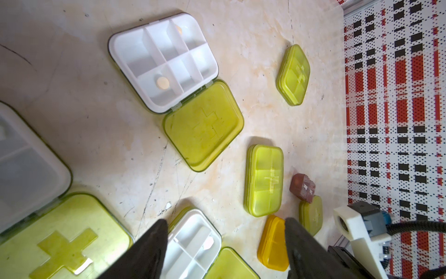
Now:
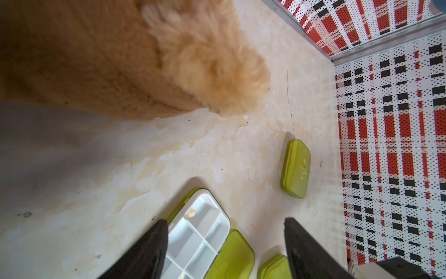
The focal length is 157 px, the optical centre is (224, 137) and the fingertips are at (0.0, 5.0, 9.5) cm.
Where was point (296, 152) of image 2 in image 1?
[293, 55]
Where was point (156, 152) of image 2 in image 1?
out of view
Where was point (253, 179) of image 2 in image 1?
[246, 58]
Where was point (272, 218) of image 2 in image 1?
[266, 110]
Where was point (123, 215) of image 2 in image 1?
out of view
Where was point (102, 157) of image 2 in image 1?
out of view
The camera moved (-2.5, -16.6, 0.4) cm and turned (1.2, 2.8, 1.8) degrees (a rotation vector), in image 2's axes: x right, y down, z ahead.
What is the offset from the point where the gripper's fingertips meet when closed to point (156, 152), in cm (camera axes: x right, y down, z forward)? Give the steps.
Match in image 1: out of view, so can't triangulate
Depth by eye ≈ 14.6 cm
Right of the camera = (x - centre x) × depth / focal length = (156 - 224) × 14.6 / 157 = -6.3 cm
Down from the camera = (y - centre y) × depth / focal length = (152 - 137) × 14.6 / 157 = 1.4 cm
From the fingertips = (right, down, depth) - fingertips = (-6.3, 1.4, 14.6) - (0.0, 5.0, 9.5) = (-6.3, -3.6, 5.1) cm
Would closing now pinch that exact spot? no
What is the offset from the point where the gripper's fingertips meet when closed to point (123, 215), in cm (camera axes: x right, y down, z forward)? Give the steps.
Match in image 1: out of view, so can't triangulate
Depth by eye ≈ 12.7 cm
Right of the camera ≈ -8.2 cm
Down from the camera ≈ 5.9 cm
From the fingertips = (right, down, depth) - fingertips = (-8.2, 5.9, 12.7) - (0.0, 5.0, 9.5) = (-8.2, 0.9, 3.2) cm
Would closing now pinch that exact spot? no
